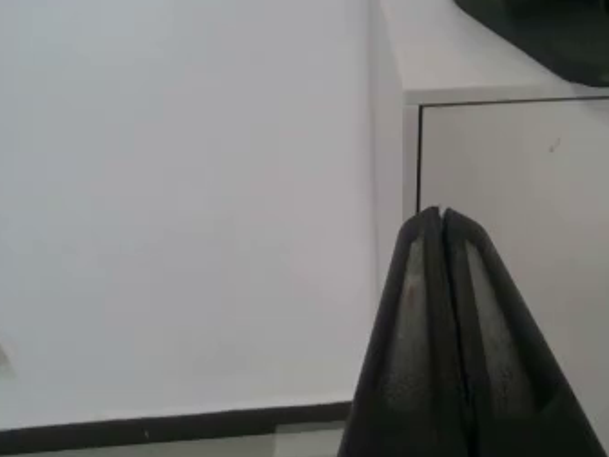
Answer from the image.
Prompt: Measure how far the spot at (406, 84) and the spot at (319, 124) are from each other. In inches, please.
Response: Roughly 11.6 inches.

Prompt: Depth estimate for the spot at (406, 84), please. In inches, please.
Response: Looks like 11.8 inches.

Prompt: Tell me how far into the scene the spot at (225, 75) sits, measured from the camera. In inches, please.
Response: It's about 22.2 inches away.

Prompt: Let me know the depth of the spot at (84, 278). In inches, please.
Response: That's 28.0 inches.

